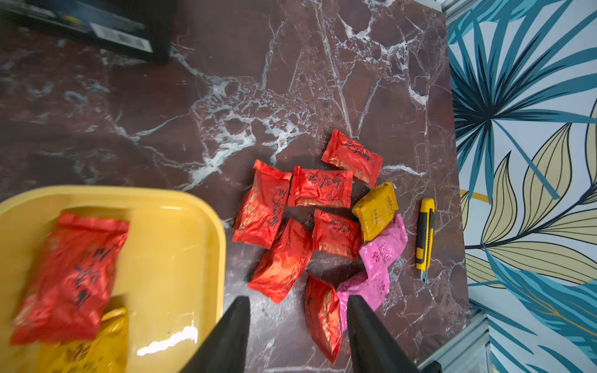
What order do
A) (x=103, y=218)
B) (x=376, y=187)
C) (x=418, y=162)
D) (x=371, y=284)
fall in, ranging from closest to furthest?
(x=103, y=218), (x=371, y=284), (x=376, y=187), (x=418, y=162)

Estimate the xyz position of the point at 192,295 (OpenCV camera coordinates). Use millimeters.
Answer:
(-123, 120, 244)

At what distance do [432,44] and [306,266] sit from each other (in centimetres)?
52.9

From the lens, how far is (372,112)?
0.384m

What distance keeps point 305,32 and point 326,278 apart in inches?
14.34

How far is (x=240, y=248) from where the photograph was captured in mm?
275

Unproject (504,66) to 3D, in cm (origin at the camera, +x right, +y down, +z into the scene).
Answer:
(45.6, -24.5, 45.8)

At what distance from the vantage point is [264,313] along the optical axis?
0.288m

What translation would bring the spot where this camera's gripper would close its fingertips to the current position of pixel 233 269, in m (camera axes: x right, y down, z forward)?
(-0.083, 0.051, 0.175)

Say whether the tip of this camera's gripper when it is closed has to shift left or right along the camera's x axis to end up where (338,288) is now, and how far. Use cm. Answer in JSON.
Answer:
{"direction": "right", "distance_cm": 6.3}

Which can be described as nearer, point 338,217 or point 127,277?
point 127,277

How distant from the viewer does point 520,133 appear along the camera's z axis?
44.7cm

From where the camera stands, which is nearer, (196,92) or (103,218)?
(103,218)

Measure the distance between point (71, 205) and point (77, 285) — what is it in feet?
0.225

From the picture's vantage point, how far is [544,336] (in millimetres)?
451

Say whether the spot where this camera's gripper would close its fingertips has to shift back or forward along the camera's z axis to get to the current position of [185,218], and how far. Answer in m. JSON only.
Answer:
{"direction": "forward", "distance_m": 0.149}

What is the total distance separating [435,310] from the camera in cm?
45.4

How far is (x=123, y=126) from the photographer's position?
22.3 cm

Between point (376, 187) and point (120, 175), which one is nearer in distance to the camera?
point (120, 175)

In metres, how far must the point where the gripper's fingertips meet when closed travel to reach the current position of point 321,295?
0.211

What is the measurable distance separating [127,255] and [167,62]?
0.203 m

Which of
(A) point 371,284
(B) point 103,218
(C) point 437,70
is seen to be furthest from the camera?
(C) point 437,70

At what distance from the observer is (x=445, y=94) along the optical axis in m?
0.489

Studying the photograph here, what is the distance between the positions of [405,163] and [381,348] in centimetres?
41.5

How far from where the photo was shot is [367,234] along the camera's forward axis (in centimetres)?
32.6

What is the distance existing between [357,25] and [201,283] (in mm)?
455

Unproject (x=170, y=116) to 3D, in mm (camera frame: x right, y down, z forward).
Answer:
(-147, -75, 243)
